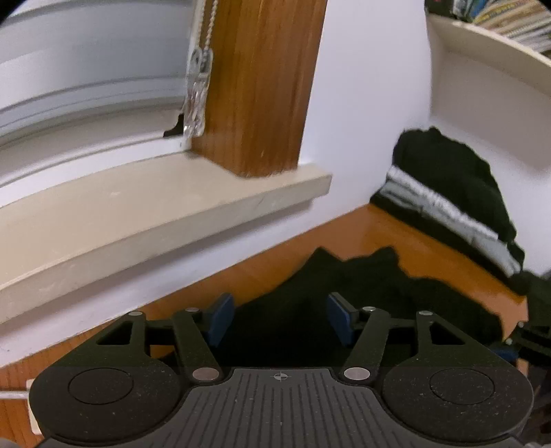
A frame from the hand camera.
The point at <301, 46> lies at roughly 19.5 cm from the camera.
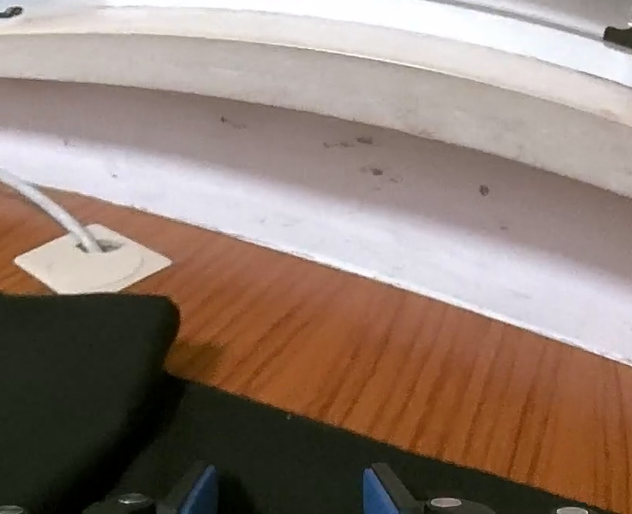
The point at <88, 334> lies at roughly 19.1 cm from the camera.
